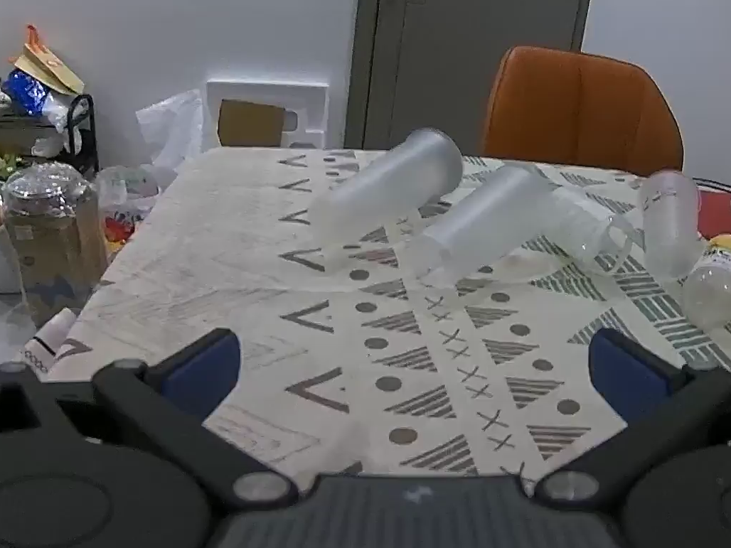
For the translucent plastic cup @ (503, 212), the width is 7.0 cm.
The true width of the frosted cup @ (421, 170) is 6.4 cm.
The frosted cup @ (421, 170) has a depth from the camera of 56.7 cm.
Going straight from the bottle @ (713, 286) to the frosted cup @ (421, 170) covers 32.6 cm.
